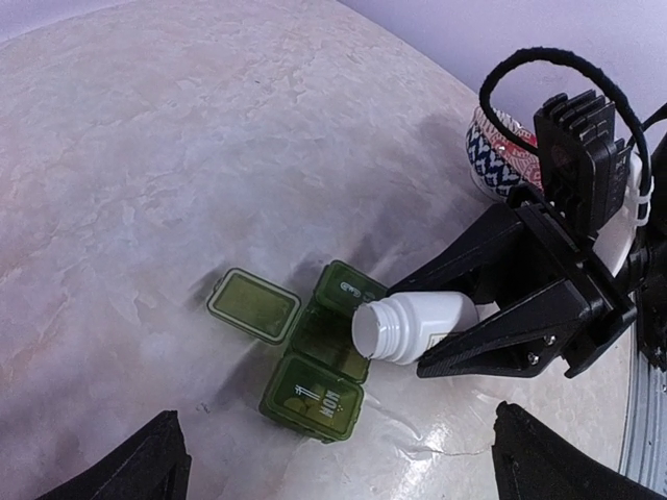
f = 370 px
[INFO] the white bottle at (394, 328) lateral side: right
